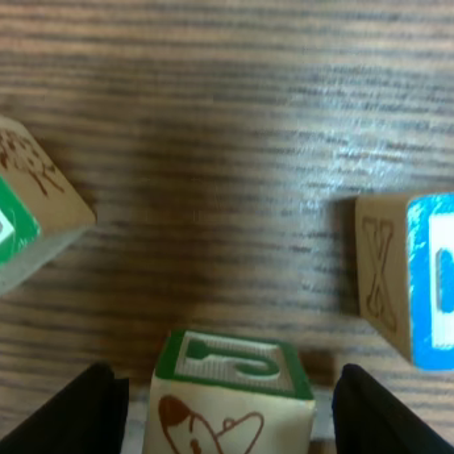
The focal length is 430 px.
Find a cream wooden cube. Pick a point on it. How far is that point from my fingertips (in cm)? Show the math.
Where the fingertips would meet: pixel (210, 389), depth ≈ 9.5 cm
Cream wooden cube: pixel (232, 403), depth ≈ 7.5 cm
Ahead = object depth − fingertip depth = 7.5 − 9.5 = -2.0 cm
Right of the fingertips ≈ 0.4 cm
Down from the fingertips ≈ -0.5 cm
Total distance = √(ahead² + right² + down²) = √((-2.0)² + 0.4² + (-0.5)²) = 2.1 cm
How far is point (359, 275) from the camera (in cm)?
10.0
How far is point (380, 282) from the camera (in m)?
0.09
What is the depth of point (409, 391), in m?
0.10
